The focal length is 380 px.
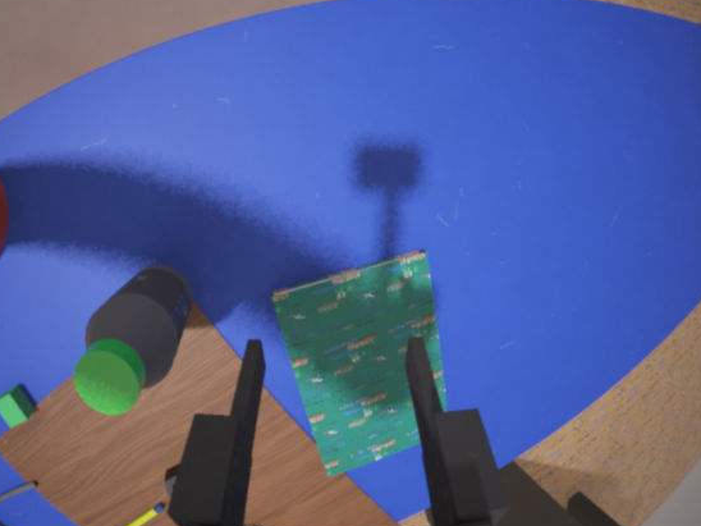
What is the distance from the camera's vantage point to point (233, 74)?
23.9 centimetres

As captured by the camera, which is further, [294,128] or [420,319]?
[420,319]

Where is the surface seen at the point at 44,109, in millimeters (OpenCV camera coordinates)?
(-223, -114, 200)

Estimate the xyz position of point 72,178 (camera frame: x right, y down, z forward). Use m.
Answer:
(-0.198, -0.061, 0.218)

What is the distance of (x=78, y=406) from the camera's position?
24.3 cm

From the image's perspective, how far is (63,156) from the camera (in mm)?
213

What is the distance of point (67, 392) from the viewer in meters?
0.24

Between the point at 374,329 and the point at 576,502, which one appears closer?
the point at 374,329

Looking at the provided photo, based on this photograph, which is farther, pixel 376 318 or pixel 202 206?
pixel 376 318

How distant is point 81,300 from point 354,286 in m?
0.21

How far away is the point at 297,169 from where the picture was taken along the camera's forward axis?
266 millimetres

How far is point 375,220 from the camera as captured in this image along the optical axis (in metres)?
0.29

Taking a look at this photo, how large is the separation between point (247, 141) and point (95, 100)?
120 mm

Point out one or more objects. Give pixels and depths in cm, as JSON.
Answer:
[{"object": "book", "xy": [360, 356], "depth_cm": 29.0}, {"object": "bottle", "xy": [133, 339], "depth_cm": 14.7}, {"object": "block", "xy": [14, 406], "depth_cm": 20.9}, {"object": "pen", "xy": [136, 524], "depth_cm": 26.7}]

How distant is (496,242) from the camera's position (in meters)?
0.33

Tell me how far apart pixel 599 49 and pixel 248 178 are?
0.42m

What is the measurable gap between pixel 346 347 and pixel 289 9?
0.26 meters

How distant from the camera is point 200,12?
1.554 ft
